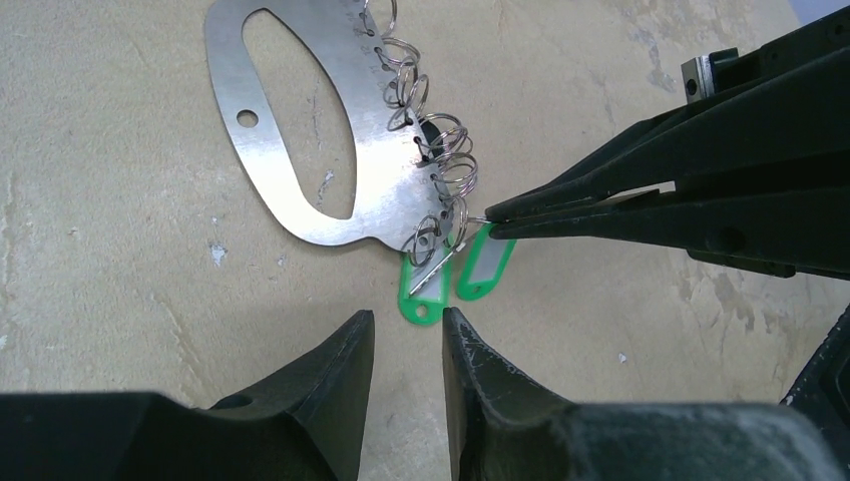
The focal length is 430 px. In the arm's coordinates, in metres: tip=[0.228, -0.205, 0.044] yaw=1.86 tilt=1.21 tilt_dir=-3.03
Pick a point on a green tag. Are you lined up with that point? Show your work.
Green tag: pixel (485, 266)
Going straight down, the gripper lands at: (375, 330)
Error right in the picture: about 0.043 m
Error up in the picture: about 0.029 m
Picture right, in the arm's axes = (cos(yaw), sin(yaw)) = (cos(1.86), sin(1.86)) = (-0.285, 0.958)
Picture up, in the arm's axes = (-sin(yaw), cos(yaw)) = (-0.958, -0.285)
Move = error right * picture right + error up * picture up = 0.043 * (-0.285, 0.958) + 0.029 * (-0.958, -0.285) = (-0.040, 0.033) m
Goal = tip + move = (0.228, -0.205) + (-0.040, 0.033) = (0.188, -0.172) m
Length of the move = sqrt((-0.040)^2 + 0.033^2) = 0.052 m
Lined up (within 0.02 m)? 0.052 >= 0.02, so no
